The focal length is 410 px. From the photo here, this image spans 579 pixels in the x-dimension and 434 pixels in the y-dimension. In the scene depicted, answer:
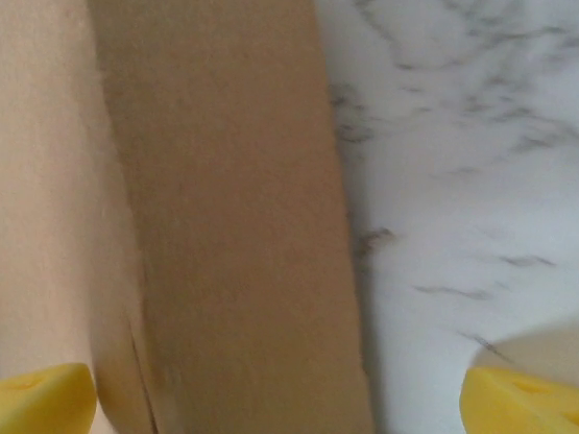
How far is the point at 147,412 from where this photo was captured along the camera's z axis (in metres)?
0.075

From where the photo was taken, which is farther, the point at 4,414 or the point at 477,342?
the point at 477,342

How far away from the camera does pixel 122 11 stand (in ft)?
0.207

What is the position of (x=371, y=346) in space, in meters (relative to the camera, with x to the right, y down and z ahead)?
(0.022, 0.035, 0.112)

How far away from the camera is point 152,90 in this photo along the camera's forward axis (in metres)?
0.066

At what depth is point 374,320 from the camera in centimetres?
11.0

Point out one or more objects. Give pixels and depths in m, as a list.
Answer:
- table [463, 129]: 0.086 m
- paper box [223, 213]: 0.075 m

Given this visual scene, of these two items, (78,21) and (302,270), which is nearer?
(78,21)

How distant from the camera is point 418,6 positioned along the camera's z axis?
0.285 feet

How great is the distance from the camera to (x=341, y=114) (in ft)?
0.343

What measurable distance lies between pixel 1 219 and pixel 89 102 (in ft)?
0.346

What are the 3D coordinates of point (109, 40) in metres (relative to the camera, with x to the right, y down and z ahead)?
(-0.028, -0.027, 0.062)

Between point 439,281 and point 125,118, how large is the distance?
7.4cm

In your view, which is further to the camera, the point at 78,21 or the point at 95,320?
the point at 95,320

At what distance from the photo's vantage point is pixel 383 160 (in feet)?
0.325

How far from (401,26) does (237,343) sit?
75 mm

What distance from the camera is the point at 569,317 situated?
3.11 inches

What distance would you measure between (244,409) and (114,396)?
3.1 centimetres
